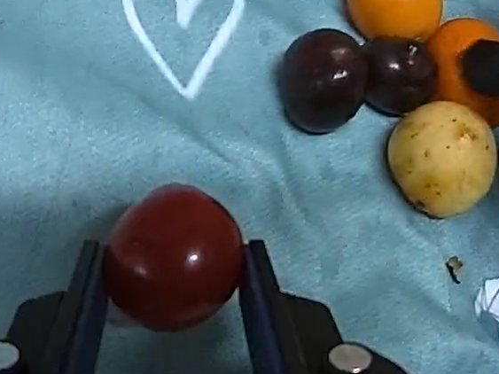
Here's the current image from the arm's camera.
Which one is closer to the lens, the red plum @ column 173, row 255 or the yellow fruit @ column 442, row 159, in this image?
red plum
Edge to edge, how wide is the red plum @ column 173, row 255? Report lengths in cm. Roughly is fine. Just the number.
3
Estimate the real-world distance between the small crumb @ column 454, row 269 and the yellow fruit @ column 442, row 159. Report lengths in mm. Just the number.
42
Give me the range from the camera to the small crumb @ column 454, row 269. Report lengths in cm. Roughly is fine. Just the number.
16
